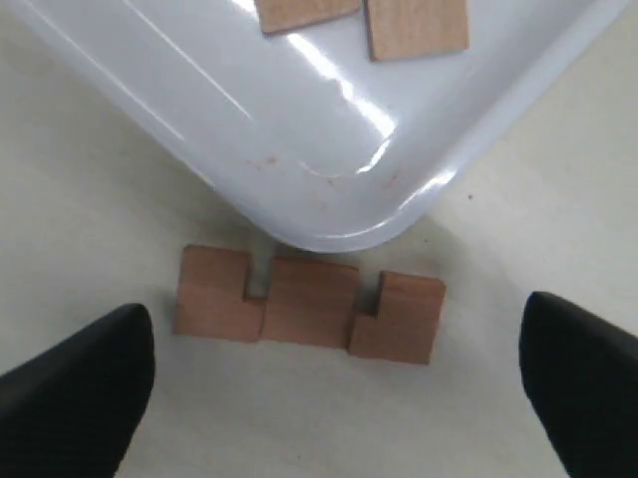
Please verify whether the lens is less than 0.2 metres from the spot at pixel <115, 329>.
1) Yes
2) No
1
Quick one: depth of the spot at pixel <94, 305>?
1) 0.140 metres
2) 0.080 metres
3) 0.046 metres
1
How far does the camera sit from the spot at pixel <353, 331>?
1) 0.075 metres
2) 0.141 metres
3) 0.266 metres
4) 0.040 metres
2
0.07 metres — is the spot at pixel <300, 320> closer than that to the camera?
1) No
2) Yes
1
Tell me how much more distant the spot at pixel <613, 301> is than the spot at pixel <157, 18>. (Unit: m)
0.024 metres
Has the spot at pixel <330, 327> got more than 0.28 metres of space between it and the camera?
1) No
2) Yes
1
